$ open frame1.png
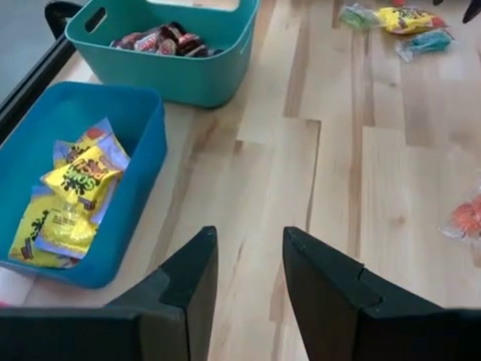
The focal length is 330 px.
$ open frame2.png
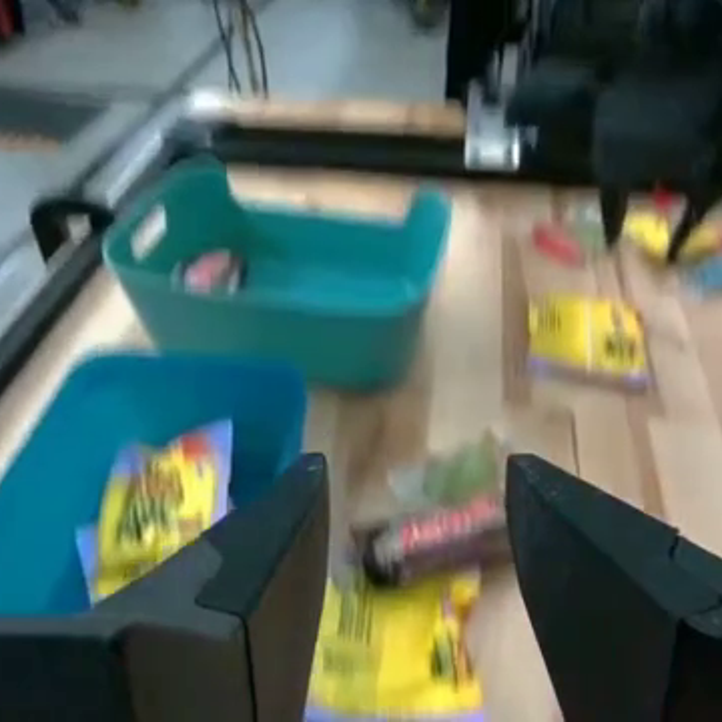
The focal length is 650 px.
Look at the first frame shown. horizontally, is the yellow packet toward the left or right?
Right
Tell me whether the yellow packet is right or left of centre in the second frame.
Right
